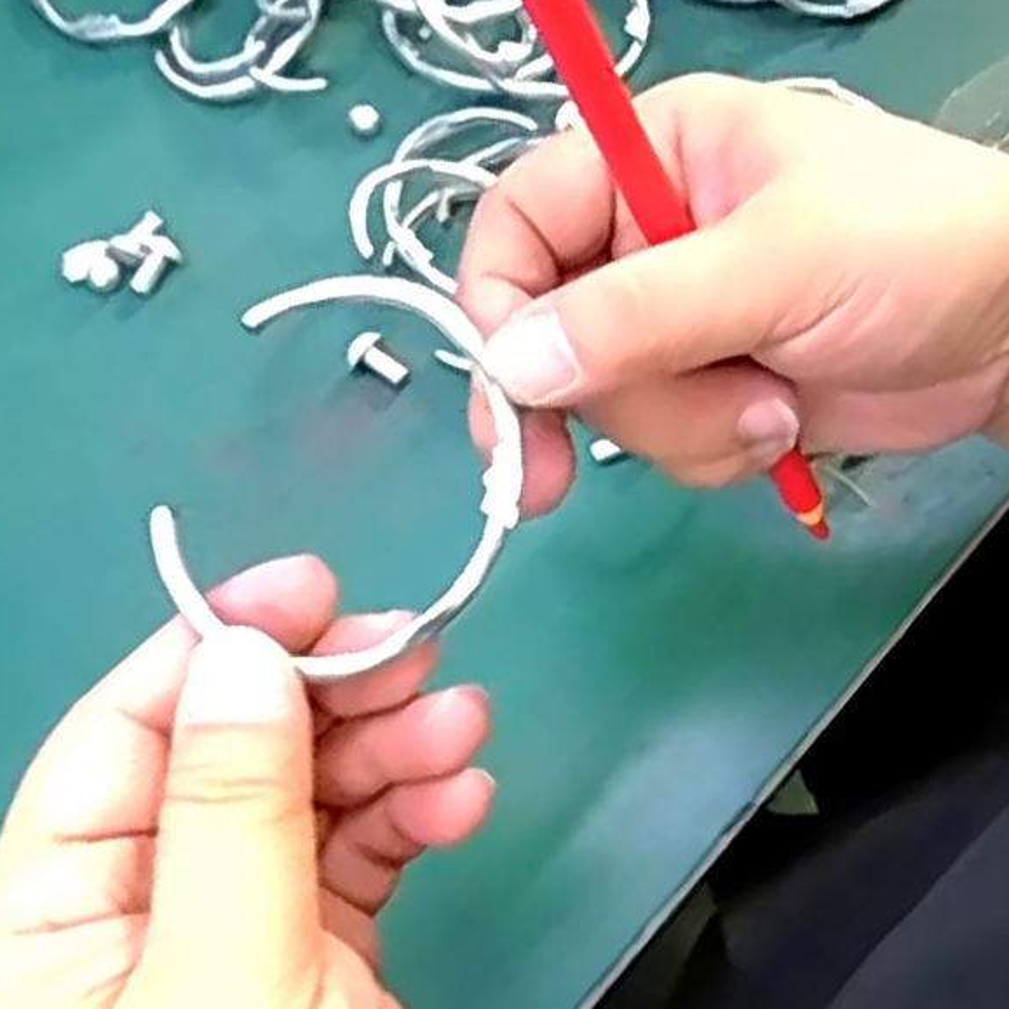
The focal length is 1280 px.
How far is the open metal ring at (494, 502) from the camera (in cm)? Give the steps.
Opposite edges: (338, 275), (335, 683)
True span ≈ 6.8 cm
Span in the image = sqrt((338 - 335)^2 + (683 - 275)^2) = 408 px
Depth = focal length * true span / span in the image = 1280 * 6.8 / 408 = 21.3 cm
